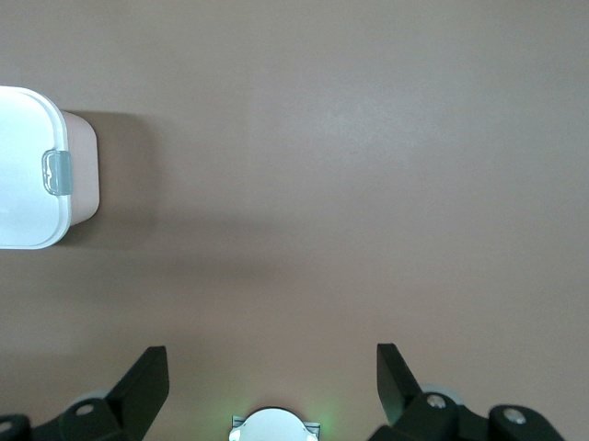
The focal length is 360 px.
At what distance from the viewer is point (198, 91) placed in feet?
2.11

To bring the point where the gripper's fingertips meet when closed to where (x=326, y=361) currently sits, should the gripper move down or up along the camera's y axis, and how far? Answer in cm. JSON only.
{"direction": "down", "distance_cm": 22.7}

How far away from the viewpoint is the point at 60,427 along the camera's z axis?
9.8cm

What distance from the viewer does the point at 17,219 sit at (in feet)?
1.73

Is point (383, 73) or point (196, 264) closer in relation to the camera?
point (383, 73)

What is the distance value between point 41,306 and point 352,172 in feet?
2.23

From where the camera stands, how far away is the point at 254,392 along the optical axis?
0.74m

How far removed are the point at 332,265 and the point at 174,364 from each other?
1.276 feet

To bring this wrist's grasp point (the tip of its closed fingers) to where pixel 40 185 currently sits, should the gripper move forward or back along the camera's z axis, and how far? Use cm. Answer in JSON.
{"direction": "forward", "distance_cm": 35.0}

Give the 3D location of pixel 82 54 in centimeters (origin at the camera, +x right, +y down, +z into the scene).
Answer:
(-38.5, -30.1, 63.4)

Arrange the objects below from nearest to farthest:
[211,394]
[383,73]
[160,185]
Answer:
1. [383,73]
2. [160,185]
3. [211,394]

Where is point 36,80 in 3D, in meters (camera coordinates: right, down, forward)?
(-0.473, -0.258, 0.642)

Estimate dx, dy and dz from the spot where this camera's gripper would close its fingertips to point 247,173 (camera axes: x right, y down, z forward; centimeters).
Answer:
(-8.2, -15.1, 50.3)

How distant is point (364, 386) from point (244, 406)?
25.8 cm

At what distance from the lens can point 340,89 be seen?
638mm

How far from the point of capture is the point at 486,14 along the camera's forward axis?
0.61m

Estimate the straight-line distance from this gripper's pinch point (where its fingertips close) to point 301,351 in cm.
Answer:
59.9

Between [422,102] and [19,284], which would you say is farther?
[19,284]

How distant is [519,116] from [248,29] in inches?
20.15

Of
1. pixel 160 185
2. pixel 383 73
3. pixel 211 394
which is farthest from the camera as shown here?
pixel 211 394

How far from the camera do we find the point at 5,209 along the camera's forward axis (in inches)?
20.61

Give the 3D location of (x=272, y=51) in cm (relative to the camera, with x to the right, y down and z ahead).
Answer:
(-4.2, -30.2, 62.9)

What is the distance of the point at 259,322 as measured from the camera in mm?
717

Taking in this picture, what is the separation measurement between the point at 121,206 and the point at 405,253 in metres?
0.55

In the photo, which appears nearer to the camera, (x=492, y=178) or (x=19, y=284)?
(x=492, y=178)

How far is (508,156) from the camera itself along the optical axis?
2.143 feet

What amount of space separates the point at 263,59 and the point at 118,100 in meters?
0.28
